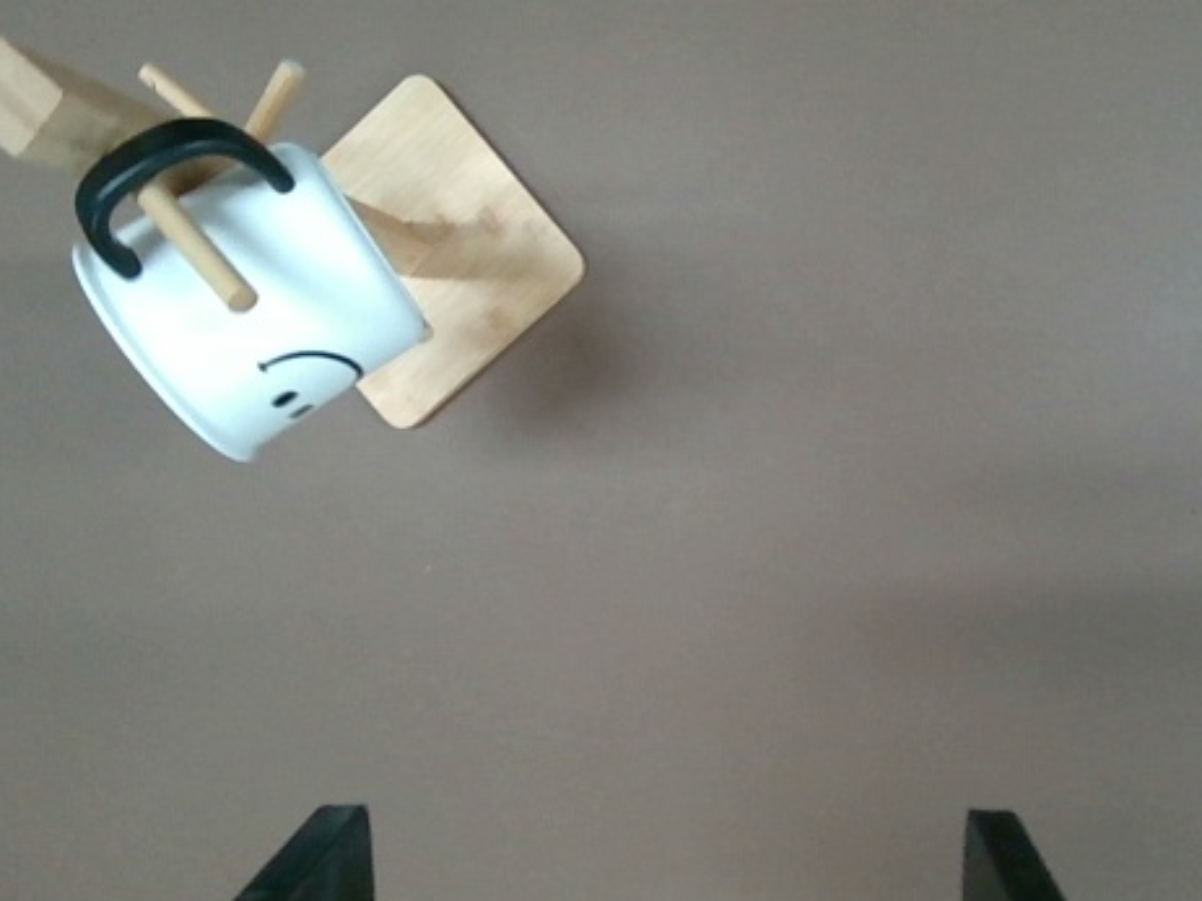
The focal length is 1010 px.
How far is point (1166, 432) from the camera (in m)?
0.617
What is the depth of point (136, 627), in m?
0.660
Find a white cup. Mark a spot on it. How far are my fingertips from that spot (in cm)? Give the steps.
Where the fingertips would meet: at (669, 863), depth ≈ 16.4 cm
White cup: at (242, 375), depth ≈ 34.5 cm
Forward = object depth - fingertip depth = 34.5 - 16.4 = 18.1 cm
Right of the fingertips ≈ -15.9 cm
Down from the fingertips ≈ -10.0 cm
Straight-line distance = √(forward² + right² + down²) = √(18.1² + (-15.9)² + (-10.0)²) = 26.1 cm
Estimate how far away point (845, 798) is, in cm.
64.6
